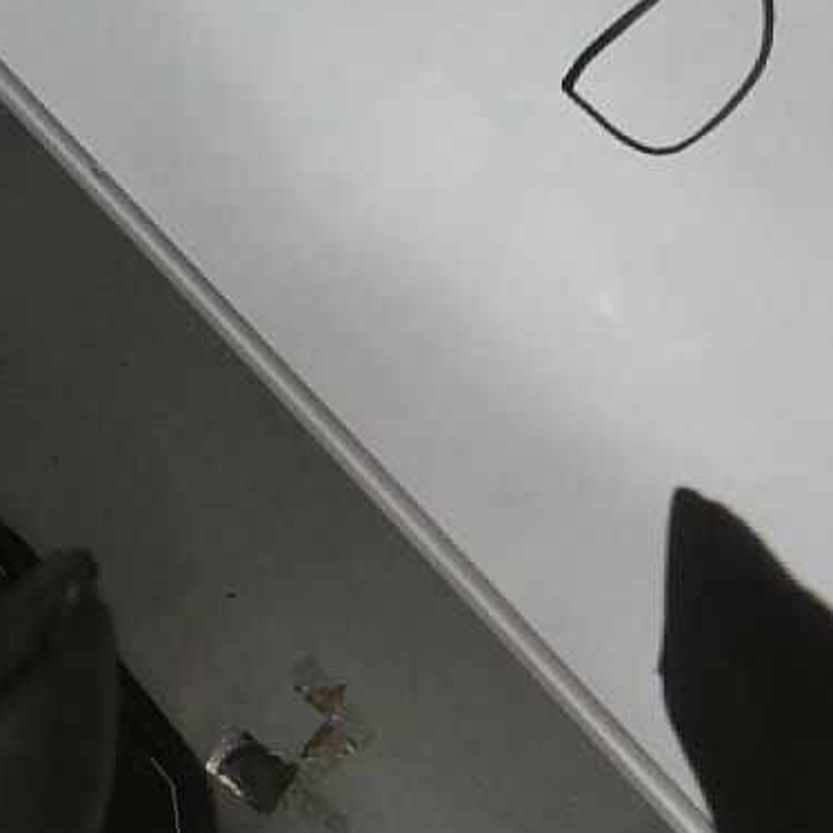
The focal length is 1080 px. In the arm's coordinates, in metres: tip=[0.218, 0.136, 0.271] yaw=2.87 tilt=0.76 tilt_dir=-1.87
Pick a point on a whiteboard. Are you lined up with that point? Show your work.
Whiteboard: pixel (405, 107)
Spot straight below the gripper: (373, 771)
Offset right in the image ≈ 0.015 m
Offset up in the image ≈ 0.198 m
Image right, in the arm's axes = (cos(yaw), sin(yaw)) = (cos(2.87), sin(2.87)) = (-0.963, 0.268)
Image up, in the arm's axes = (-sin(yaw), cos(yaw)) = (-0.268, -0.963)
Move = offset right × image right + offset up × image up = 0.015 × (-0.963, 0.268) + 0.198 × (-0.268, -0.963) = (-0.068, -0.187) m
New position = tip + move = (0.218, 0.136) + (-0.068, -0.187) = (0.150, -0.051) m
Length of the move = √((-0.068)² + (-0.187)²) = 0.199 m
Lined up (within 0.02 m)? 0.199 ≥ 0.02, so no
